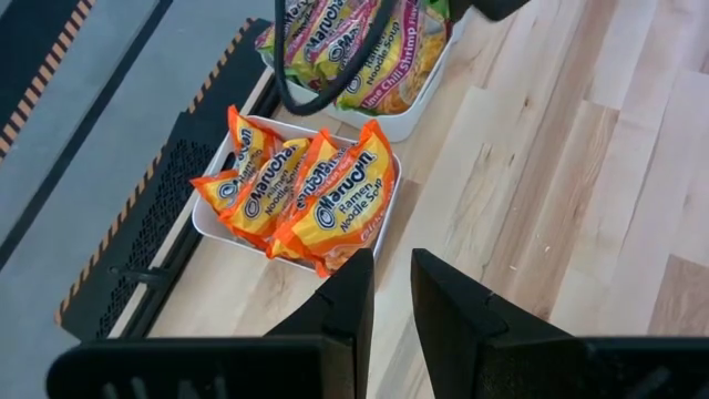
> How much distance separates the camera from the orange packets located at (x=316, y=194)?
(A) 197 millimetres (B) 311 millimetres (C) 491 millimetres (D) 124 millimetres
(B) 311 millimetres
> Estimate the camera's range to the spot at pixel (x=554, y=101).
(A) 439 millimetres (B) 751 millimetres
(A) 439 millimetres
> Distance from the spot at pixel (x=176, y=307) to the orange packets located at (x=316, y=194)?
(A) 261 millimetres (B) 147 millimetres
(A) 261 millimetres
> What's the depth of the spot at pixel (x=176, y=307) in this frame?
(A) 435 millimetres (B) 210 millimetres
(A) 435 millimetres
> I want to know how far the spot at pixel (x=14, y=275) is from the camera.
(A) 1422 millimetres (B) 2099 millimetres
(A) 1422 millimetres
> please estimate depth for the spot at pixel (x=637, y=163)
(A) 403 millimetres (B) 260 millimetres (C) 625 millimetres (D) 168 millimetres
(A) 403 millimetres
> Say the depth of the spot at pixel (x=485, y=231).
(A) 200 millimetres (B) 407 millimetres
(B) 407 millimetres
